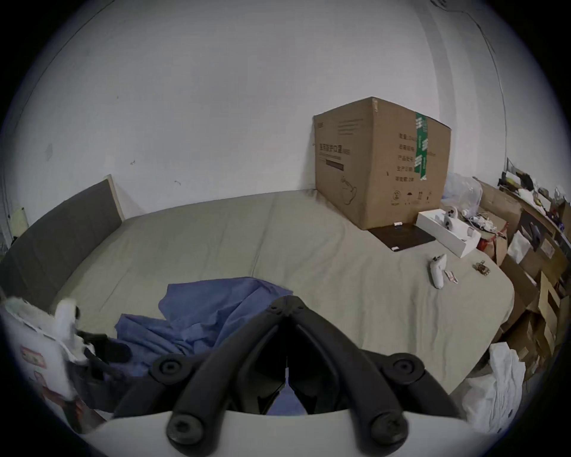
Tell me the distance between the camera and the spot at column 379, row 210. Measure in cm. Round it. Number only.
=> 60
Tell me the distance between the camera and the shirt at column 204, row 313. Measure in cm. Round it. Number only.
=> 31
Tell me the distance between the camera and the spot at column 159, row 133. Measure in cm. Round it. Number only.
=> 76
